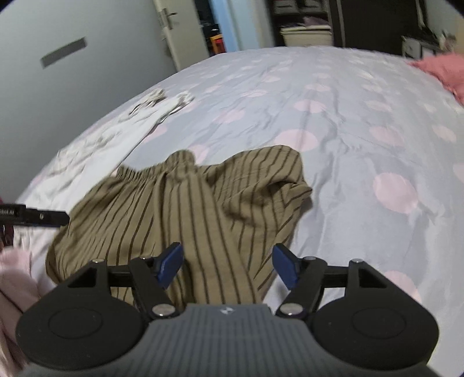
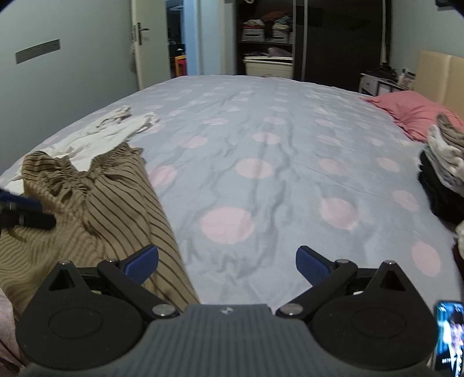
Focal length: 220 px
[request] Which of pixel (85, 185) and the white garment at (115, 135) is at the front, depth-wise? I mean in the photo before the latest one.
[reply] Pixel (85, 185), by the look of it.
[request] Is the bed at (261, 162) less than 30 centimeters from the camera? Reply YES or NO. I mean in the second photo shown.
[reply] NO
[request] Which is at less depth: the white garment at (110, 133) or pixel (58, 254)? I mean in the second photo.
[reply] I'd say pixel (58, 254).
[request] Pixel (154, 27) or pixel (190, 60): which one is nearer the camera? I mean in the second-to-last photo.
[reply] Pixel (154, 27) is the nearer one.
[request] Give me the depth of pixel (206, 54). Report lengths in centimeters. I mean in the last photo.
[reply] Around 309.0 centimeters.
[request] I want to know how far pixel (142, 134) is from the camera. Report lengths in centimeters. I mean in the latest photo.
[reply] Around 54.9 centimeters.
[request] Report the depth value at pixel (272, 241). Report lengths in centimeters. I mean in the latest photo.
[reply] Approximately 27.2 centimeters.
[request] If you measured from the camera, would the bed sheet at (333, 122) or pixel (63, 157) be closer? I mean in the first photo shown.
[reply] Looks like the bed sheet at (333, 122).
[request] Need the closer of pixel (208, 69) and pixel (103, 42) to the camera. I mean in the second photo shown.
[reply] Looks like pixel (103, 42).
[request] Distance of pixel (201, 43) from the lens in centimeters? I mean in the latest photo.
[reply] 298.5 centimeters or so.
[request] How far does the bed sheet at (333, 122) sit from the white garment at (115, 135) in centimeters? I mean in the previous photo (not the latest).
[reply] They're about 49.5 centimeters apart.
